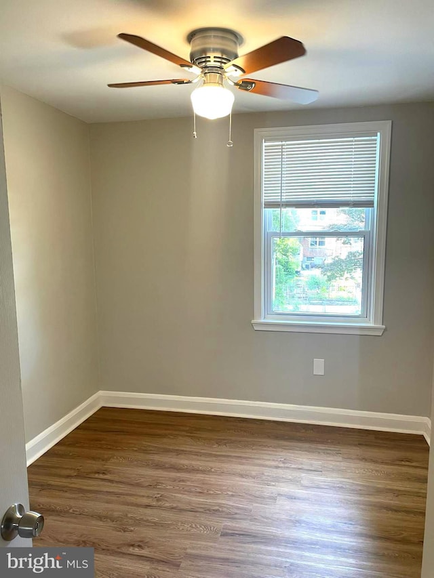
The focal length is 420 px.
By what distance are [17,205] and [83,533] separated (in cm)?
199

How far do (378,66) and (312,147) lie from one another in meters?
0.94

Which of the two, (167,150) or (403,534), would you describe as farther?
(167,150)

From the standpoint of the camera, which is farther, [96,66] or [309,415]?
[309,415]

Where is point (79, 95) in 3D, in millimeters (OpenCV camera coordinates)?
(-922, -1292, 2818)

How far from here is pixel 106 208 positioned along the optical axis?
359cm

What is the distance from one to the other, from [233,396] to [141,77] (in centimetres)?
249

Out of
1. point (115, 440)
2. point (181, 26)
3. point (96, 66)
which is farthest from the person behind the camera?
point (115, 440)

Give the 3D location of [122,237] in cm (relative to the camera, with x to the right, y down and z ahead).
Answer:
(-81, -44, 359)

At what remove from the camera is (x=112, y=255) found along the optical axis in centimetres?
364

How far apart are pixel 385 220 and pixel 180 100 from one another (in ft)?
5.62

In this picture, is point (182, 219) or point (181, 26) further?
point (182, 219)

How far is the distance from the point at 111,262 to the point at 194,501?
204cm

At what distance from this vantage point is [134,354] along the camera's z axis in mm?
3719

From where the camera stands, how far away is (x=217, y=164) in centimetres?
335

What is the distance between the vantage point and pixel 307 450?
9.91 feet

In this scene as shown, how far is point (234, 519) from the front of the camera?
90.8 inches

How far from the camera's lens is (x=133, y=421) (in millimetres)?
3512

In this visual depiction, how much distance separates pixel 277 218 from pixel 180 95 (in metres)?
1.17

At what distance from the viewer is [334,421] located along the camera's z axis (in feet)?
11.1

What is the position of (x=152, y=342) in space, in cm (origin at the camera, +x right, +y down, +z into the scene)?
(-56, 47, 367)

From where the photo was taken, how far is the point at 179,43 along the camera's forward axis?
2.08 metres

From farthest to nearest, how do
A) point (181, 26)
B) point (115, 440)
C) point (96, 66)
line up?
point (115, 440)
point (96, 66)
point (181, 26)
